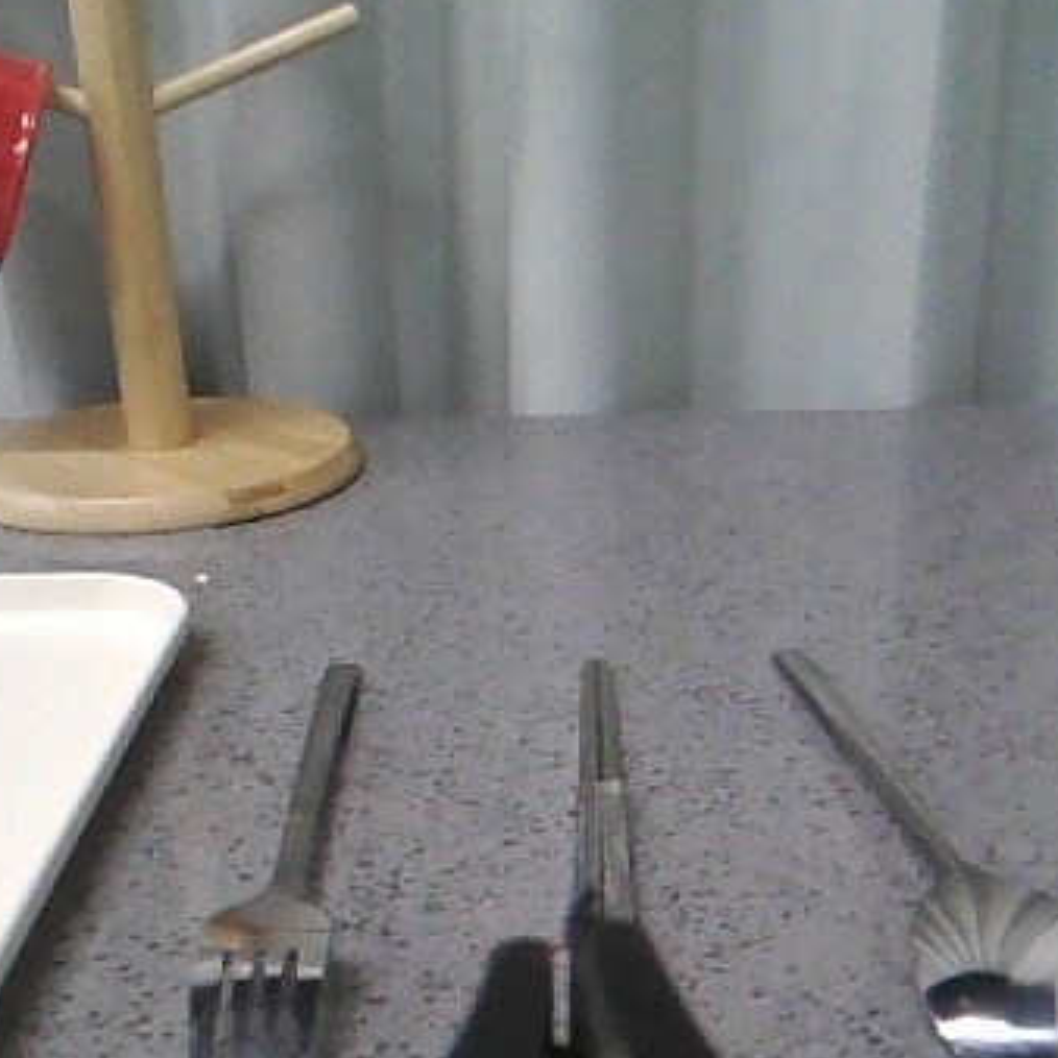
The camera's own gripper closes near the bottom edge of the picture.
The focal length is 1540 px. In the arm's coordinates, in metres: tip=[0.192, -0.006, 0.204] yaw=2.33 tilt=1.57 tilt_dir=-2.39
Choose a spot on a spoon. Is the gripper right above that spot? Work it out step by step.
Spoon: pixel (1025, 987)
Spot straight below the gripper: below the image
Gap right in the image ≈ 0.076 m
Gap up in the image ≈ 0.131 m
Image right, in the arm's axes = (cos(yaw), sin(yaw)) = (cos(2.33), sin(2.33)) = (-0.688, 0.725)
Image up, in the arm's axes = (-sin(yaw), cos(yaw)) = (-0.725, -0.688)
Move = gap right × image right + gap up × image up = 0.076 × (-0.688, 0.725) + 0.131 × (-0.725, -0.688) = (-0.147, -0.035) m
Target = tip + move = (0.192, -0.006) + (-0.147, -0.035) = (0.045, -0.041) m
Length of the move = √((-0.147)² + (-0.035)²) = 0.151 m
Lined up (within 0.02 m)? 0.151 ≥ 0.02, so no
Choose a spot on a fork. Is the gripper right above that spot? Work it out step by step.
Fork: pixel (251, 996)
Spot straight below the gripper: below the image
Gap right in the image ≈ -0.056 m
Gap up in the image ≈ 0.125 m
Image right, in the arm's axes = (cos(yaw), sin(yaw)) = (cos(2.33), sin(2.33)) = (-0.688, 0.725)
Image up, in the arm's axes = (-sin(yaw), cos(yaw)) = (-0.725, -0.688)
Move = gap right × image right + gap up × image up = -0.056 × (-0.688, 0.725) + 0.125 × (-0.725, -0.688) = (-0.052, -0.127) m
Target = tip + move = (0.192, -0.006) + (-0.052, -0.127) = (0.140, -0.133) m
Length of the move = √((-0.052)² + (-0.127)²) = 0.137 m
Lined up (within 0.02 m)? 0.137 ≥ 0.02, so no
